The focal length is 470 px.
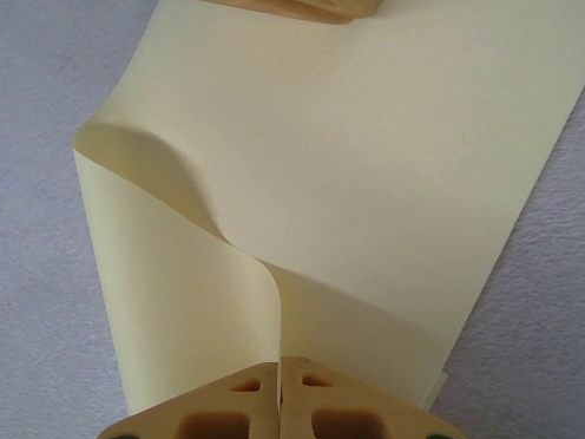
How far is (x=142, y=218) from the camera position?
0.113 meters

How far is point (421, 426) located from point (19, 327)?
0.110 metres

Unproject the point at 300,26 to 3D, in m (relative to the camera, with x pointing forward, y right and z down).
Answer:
(0.104, 0.002, -0.044)

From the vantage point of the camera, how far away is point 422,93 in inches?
3.69

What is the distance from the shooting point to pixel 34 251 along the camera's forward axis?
126 mm

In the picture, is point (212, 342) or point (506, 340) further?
point (212, 342)

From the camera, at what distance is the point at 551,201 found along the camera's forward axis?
3.29 inches

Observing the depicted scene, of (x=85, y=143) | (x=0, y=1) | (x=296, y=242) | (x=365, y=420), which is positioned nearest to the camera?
(x=365, y=420)

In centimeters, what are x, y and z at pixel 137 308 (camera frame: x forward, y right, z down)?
(11.1, -3.7, 2.1)

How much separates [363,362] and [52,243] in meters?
0.088

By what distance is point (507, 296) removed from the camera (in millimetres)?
84

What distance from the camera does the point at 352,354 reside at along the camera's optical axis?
0.093 m

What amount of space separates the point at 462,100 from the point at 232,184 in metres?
0.052

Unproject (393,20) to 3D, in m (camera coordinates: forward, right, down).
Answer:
(0.097, 0.021, -0.042)

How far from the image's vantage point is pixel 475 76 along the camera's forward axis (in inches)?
3.56

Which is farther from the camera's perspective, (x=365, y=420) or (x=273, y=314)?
(x=273, y=314)

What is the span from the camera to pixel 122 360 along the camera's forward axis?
0.112 metres

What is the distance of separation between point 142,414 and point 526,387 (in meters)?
0.065

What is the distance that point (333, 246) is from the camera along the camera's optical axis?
3.80 inches

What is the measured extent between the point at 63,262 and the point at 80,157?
28 millimetres

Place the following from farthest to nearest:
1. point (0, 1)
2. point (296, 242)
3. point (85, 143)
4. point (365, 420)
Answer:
point (0, 1)
point (85, 143)
point (296, 242)
point (365, 420)

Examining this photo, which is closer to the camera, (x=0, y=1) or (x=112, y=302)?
(x=112, y=302)

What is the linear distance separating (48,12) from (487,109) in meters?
0.125
